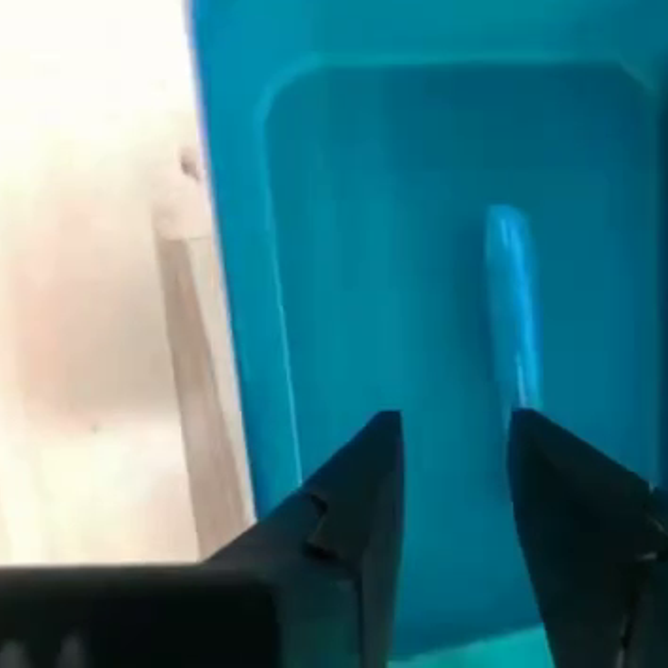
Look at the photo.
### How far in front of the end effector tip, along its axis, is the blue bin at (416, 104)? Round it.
3 in

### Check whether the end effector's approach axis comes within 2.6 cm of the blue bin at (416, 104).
no

